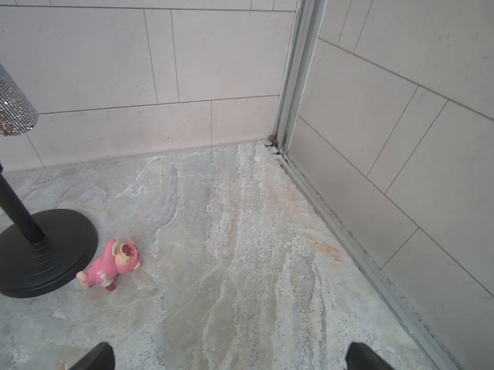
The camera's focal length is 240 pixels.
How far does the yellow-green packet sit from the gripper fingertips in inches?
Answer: I can't find the yellow-green packet in this picture.
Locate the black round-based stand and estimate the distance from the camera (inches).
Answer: x=37, y=257, 10.6 inches
